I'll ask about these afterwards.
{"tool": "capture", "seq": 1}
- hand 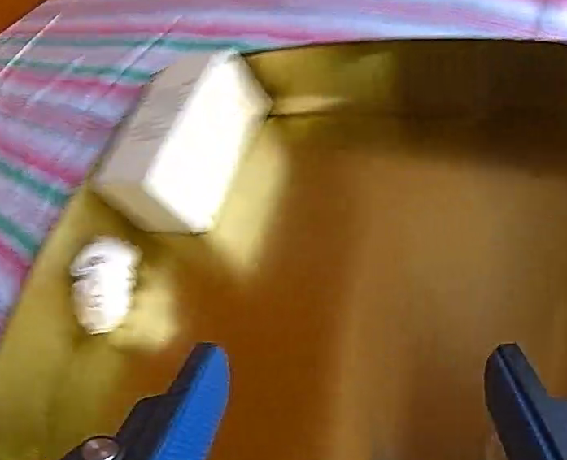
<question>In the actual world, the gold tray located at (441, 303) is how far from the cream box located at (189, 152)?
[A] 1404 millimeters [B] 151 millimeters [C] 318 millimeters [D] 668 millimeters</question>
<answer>[B]</answer>
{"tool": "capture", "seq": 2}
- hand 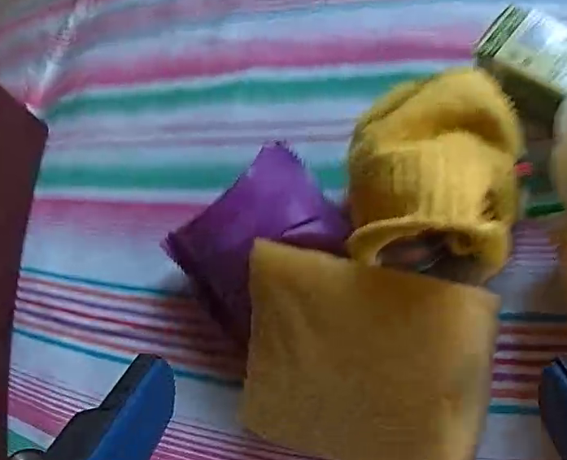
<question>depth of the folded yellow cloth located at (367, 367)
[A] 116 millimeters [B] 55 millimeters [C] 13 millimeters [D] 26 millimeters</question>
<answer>[A]</answer>
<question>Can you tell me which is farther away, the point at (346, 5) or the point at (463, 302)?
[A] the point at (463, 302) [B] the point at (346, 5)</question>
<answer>[B]</answer>
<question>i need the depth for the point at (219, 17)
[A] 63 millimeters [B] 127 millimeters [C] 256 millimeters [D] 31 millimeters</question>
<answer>[C]</answer>
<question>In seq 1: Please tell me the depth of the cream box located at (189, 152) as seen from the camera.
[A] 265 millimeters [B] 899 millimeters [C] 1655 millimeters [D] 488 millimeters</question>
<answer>[A]</answer>
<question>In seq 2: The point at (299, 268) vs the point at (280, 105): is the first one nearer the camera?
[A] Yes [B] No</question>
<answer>[A]</answer>
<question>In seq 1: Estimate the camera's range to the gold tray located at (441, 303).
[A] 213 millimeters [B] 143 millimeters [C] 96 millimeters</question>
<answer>[A]</answer>
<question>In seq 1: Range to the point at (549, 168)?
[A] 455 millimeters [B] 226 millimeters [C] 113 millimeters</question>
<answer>[B]</answer>
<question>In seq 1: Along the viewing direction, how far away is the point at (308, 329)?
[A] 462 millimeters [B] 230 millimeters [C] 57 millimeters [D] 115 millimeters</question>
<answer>[B]</answer>
